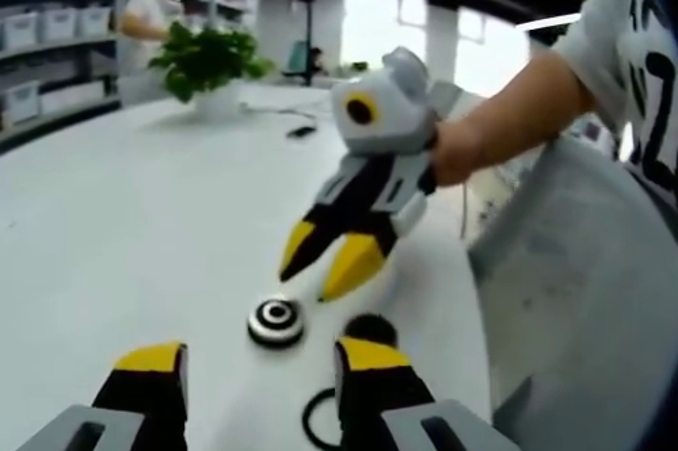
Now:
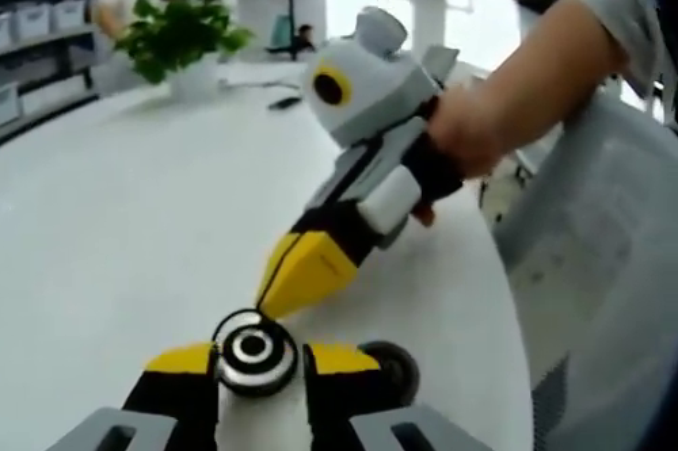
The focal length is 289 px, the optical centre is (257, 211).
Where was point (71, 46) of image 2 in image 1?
[92, 52]
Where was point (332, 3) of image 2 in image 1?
[348, 28]
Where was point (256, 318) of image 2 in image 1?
[283, 297]
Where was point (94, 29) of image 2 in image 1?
[117, 38]
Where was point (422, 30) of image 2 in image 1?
[434, 59]
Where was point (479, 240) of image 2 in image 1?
[455, 258]
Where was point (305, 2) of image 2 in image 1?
[322, 25]
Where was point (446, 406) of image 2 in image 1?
[418, 370]
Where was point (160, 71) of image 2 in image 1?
[189, 91]
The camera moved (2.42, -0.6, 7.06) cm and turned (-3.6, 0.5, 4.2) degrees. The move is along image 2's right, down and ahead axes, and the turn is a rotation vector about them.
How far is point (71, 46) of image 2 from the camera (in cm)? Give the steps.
In image 1: (92, 52)
Lens distortion: too large to triangulate
Estimated depth: about 195.8 cm
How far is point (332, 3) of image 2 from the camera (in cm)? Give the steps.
In image 1: (348, 28)
Lens distortion: too large to triangulate
Estimated depth: about 383.2 cm
